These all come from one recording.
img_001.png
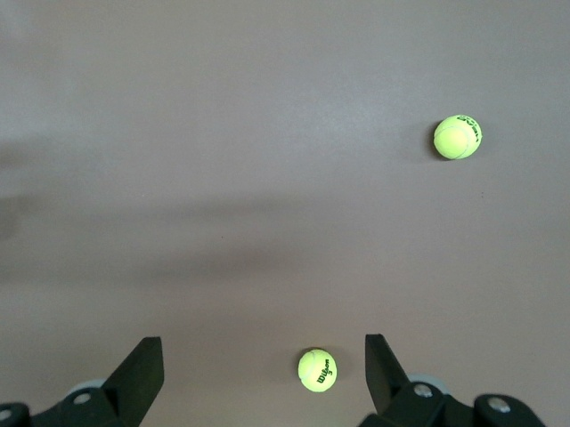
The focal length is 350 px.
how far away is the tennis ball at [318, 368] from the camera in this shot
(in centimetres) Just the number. 58.4
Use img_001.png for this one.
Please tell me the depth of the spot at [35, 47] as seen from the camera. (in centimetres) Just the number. 55.9
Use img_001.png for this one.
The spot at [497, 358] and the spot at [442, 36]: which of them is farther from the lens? spot at [497, 358]
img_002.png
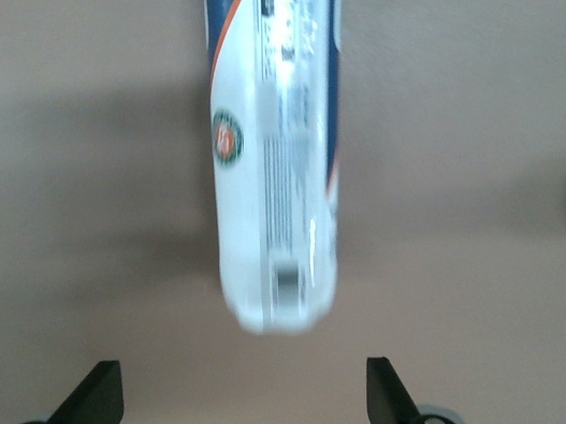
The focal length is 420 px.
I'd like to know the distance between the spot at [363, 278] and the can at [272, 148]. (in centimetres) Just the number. 15.4
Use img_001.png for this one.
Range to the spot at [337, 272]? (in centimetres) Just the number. 61.0
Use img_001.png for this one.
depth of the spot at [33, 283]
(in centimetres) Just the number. 63.0
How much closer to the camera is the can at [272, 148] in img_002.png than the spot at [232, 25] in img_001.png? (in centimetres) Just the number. 33.0
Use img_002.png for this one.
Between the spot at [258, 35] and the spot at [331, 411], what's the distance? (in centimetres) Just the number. 31.0
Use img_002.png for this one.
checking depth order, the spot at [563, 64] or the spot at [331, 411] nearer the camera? spot at [563, 64]
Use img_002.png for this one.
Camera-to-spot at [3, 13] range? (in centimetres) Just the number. 25.8
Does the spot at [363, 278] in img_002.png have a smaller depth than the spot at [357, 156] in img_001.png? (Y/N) Y.
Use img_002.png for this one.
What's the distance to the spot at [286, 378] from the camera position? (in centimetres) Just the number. 34.9
